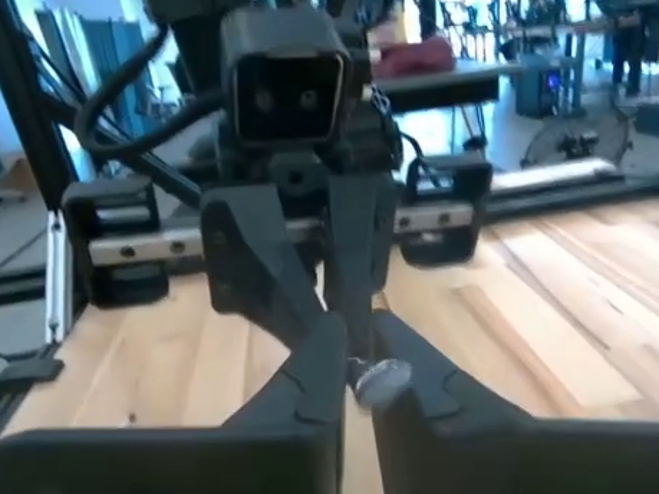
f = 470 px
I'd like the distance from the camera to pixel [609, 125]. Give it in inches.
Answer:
approx. 107.0 in
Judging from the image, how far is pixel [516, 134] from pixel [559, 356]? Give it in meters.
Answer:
approx. 3.727 m
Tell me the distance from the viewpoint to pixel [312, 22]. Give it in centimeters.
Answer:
approx. 19.0 cm
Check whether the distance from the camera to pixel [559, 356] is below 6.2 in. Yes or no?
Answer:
no
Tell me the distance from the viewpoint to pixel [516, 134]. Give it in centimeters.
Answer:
approx. 372.1 cm
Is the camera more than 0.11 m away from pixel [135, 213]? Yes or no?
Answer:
yes
